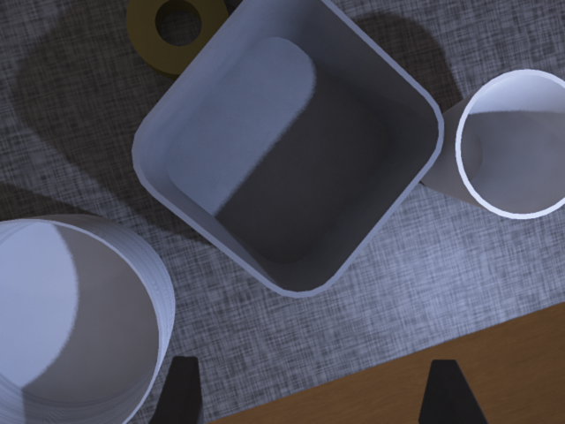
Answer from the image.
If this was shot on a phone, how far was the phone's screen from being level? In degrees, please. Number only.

7

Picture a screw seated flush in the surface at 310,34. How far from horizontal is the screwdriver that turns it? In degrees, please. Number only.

0

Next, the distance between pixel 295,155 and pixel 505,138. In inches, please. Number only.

6

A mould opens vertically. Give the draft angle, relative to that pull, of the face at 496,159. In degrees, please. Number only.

9

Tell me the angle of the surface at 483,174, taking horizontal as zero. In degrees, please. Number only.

81

